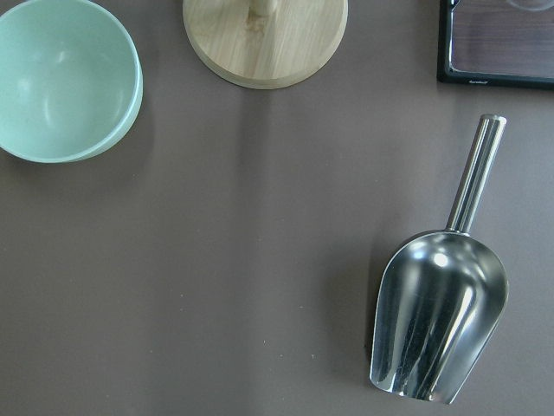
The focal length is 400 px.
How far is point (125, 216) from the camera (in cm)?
35.8
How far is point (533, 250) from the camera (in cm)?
35.2
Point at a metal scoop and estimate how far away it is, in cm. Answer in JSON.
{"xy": [443, 292], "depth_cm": 32.7}
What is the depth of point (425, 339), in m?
0.33
